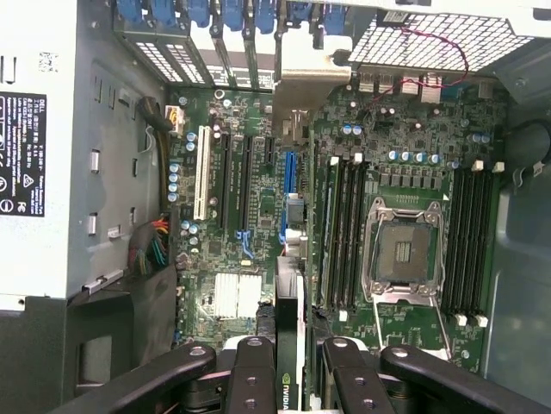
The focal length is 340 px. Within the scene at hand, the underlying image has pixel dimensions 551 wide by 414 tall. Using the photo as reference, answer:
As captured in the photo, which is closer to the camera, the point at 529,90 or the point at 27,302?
the point at 27,302

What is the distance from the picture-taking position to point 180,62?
10.16 inches

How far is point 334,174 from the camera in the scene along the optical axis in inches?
12.00

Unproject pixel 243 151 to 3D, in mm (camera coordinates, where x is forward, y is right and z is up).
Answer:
(323, -30, 57)

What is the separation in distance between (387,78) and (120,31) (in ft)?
0.726

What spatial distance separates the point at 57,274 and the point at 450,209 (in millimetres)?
328

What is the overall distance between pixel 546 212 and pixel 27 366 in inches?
14.98

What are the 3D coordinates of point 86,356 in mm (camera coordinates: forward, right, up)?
(198, -111, -86)

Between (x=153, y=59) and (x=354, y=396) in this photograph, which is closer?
(x=354, y=396)

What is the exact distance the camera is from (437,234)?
329mm

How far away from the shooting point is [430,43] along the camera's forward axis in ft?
0.783

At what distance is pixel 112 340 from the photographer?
20.4 centimetres

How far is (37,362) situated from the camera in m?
0.183

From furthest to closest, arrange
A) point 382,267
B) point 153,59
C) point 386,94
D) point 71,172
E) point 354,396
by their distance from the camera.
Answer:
1. point 382,267
2. point 386,94
3. point 153,59
4. point 71,172
5. point 354,396

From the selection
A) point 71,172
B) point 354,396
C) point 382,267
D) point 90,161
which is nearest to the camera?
point 354,396

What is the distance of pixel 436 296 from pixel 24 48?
1.208 ft

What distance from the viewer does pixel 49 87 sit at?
17.6 centimetres

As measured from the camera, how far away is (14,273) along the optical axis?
181mm

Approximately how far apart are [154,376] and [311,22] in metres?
0.208

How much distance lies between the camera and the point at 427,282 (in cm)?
33.1

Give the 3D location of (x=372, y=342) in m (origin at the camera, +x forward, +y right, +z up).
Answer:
(0.336, 0.097, -0.131)

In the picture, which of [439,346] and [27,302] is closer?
[27,302]

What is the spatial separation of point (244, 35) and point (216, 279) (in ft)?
0.699
